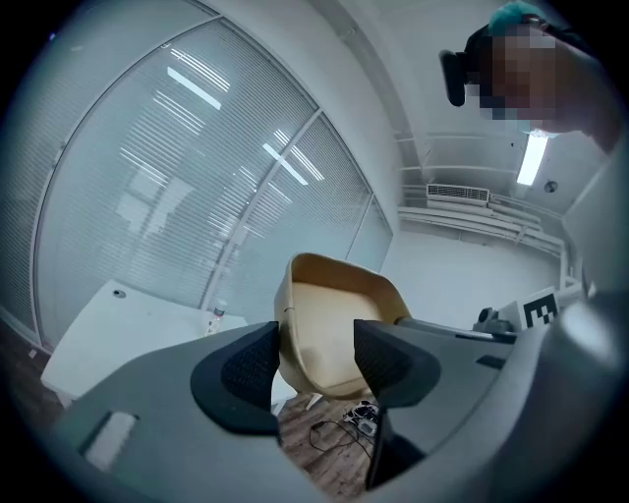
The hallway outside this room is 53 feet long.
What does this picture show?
It is a wide, fisheye view of a gripper's dark fingers at a beige container in a bright white room, with a person leaning in from the upper right.
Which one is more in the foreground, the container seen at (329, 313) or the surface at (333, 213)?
The container seen at (329, 313).
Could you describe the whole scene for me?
A gripper with two dark, textured fingers is at a beige, open container in a room with a wood-look floor. To the left are large glass panels with blinds and a white table, and pipes run along the white wall at the back. A person wearing something on their head leans in at the upper right, with their face pixelated.
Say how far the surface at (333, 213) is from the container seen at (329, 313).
Around 119.4 centimetres.
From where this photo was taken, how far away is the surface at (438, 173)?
Around 181.7 centimetres.
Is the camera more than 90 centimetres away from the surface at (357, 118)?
Yes.
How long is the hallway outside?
53 feet
